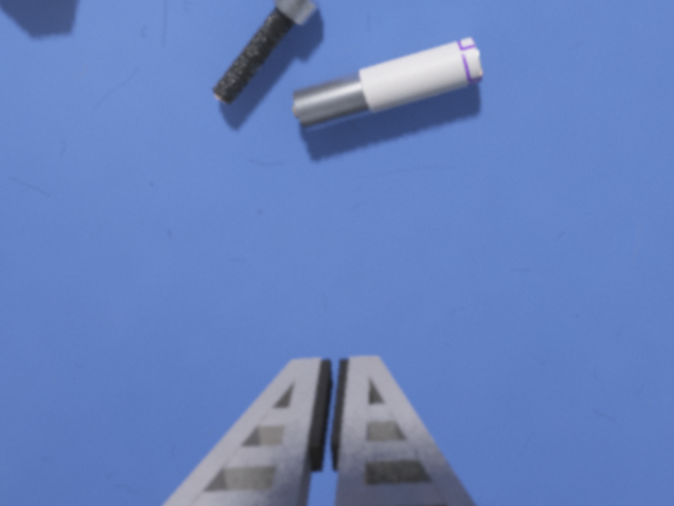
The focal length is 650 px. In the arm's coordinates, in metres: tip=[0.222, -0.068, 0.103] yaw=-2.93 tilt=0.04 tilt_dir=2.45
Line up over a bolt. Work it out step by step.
Bolt: pixel (266, 37)
Where the gripper would land: (354, 143)
Error right in the image ≈ -0.017 m
Error up in the image ≈ 0.029 m
Image right, in the arm's axes = (cos(yaw), sin(yaw)) = (cos(-2.93), sin(-2.93)) = (-0.978, -0.210)
Image up, in the arm's axes = (-sin(yaw), cos(yaw)) = (0.210, -0.978)
Move = error right × image right + error up × image up = -0.017 × (-0.978, -0.210) + 0.029 × (0.210, -0.978) = (0.023, -0.025) m
Target = tip + move = (0.222, -0.068) + (0.023, -0.025) = (0.245, -0.093) m
Length of the move = √(0.023² + (-0.025)²) = 0.034 m
Lined up already (within 0.02 m)? 0.034 ≥ 0.02, so no
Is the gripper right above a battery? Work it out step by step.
Battery: pixel (388, 84)
Where the gripper would land: (354, 143)
Error right in the image ≈ 0.009 m
Error up in the image ≈ 0.019 m
Image right, in the arm's axes = (cos(yaw), sin(yaw)) = (cos(-2.93), sin(-2.93)) = (-0.978, -0.210)
Image up, in the arm's axes = (-sin(yaw), cos(yaw)) = (0.210, -0.978)
Move = error right × image right + error up × image up = 0.009 × (-0.978, -0.210) + 0.019 × (0.210, -0.978) = (-0.005, -0.020) m
Target = tip + move = (0.222, -0.068) + (-0.005, -0.020) = (0.217, -0.088) m
Length of the move = √((-0.005)² + (-0.020)²) = 0.021 m
Lined up (within 0.02 m)? 0.021 ≥ 0.02, so no
